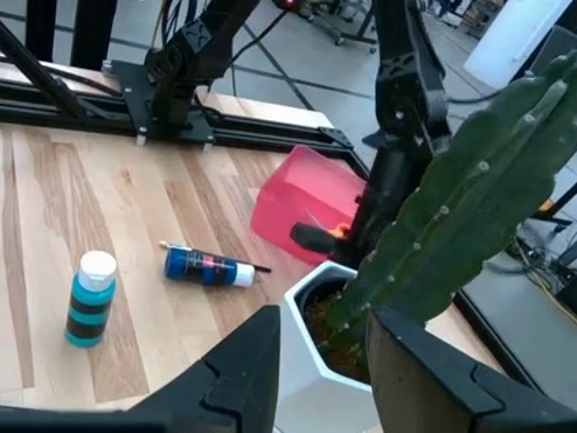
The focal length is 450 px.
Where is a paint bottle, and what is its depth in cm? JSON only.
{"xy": [93, 288], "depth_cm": 36.1}
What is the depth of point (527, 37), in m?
4.621
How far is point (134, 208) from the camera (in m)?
0.559
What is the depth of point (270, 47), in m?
3.788
